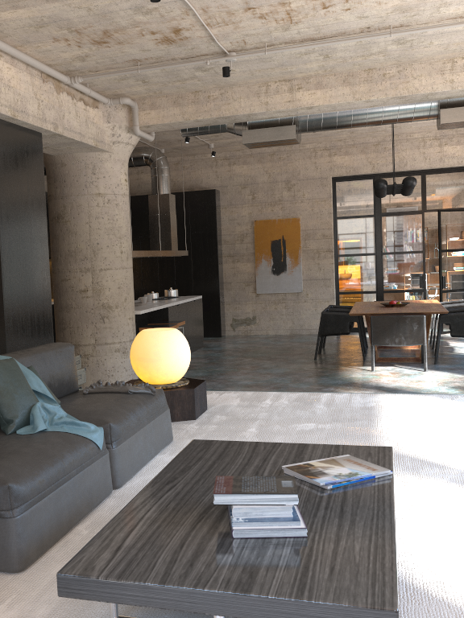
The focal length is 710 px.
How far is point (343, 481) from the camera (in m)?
2.756
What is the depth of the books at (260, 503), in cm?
232.6
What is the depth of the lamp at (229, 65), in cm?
711.9
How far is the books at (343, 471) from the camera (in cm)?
276.2
